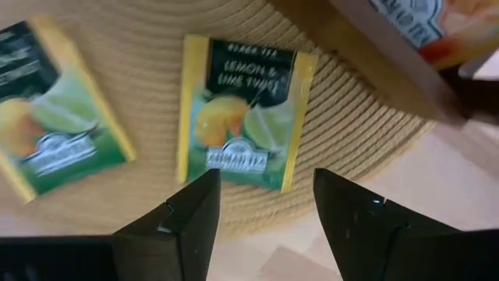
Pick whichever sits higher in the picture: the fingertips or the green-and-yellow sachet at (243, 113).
the green-and-yellow sachet at (243, 113)
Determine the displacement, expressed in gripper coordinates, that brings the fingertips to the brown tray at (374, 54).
3.9 cm right, 5.2 cm up, 0.9 cm forward
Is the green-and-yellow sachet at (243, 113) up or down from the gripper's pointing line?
up
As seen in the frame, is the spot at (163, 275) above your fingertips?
no
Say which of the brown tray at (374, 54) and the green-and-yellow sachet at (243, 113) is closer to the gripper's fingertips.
the green-and-yellow sachet
